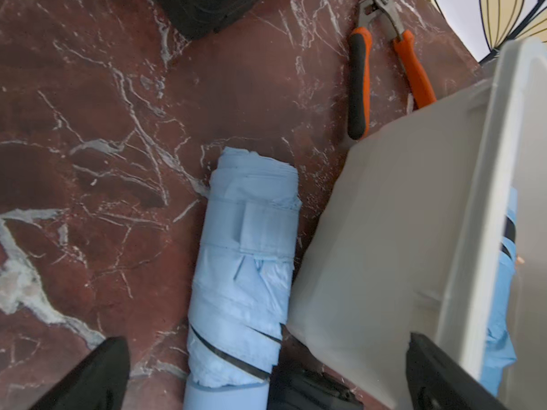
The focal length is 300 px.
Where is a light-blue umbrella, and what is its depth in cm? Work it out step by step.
Pixel: (245, 263)
Opposite edges: (192, 288), (289, 302)
Size in pixels = sqrt((289 - 192)^2 + (302 - 288)^2) = 98 px
True size: about 6.3 cm
Distance = focal length * true size / size in pixels = 300 * 6.3 / 98 = 19.3 cm
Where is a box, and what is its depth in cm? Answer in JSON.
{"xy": [394, 234], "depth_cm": 16.7}
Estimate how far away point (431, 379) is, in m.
0.08
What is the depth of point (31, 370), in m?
0.16
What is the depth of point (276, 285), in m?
0.19
